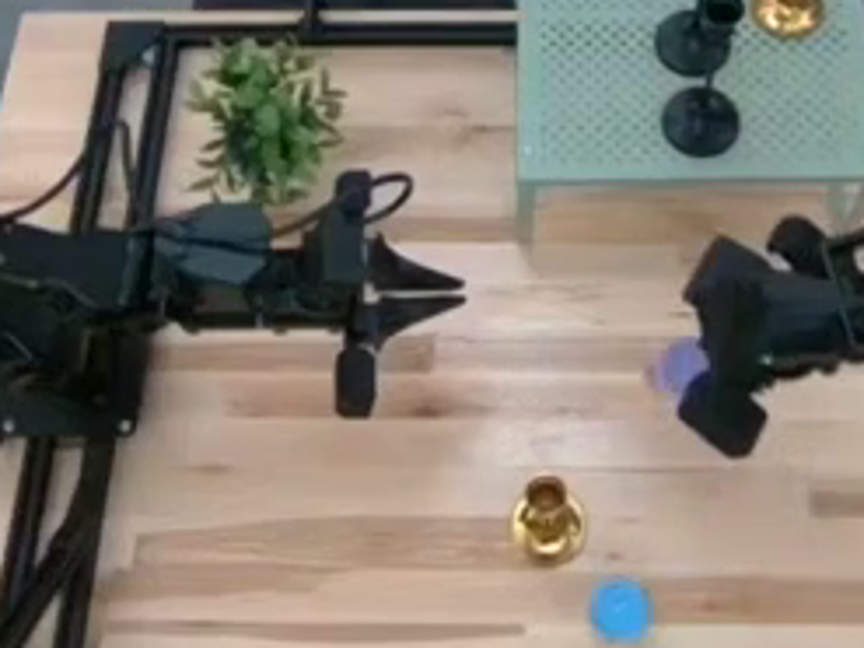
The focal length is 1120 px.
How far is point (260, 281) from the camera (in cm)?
80.9
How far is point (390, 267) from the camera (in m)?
0.832
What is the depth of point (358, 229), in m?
0.859
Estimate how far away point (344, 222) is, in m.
0.856
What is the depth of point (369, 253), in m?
0.840
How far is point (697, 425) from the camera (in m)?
0.790
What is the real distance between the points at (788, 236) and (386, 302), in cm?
30.7
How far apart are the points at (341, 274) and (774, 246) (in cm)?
32.4
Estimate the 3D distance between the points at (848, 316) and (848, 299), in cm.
1.1
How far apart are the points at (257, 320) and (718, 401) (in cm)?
33.8
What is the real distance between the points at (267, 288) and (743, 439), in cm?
35.7
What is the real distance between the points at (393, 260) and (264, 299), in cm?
9.8
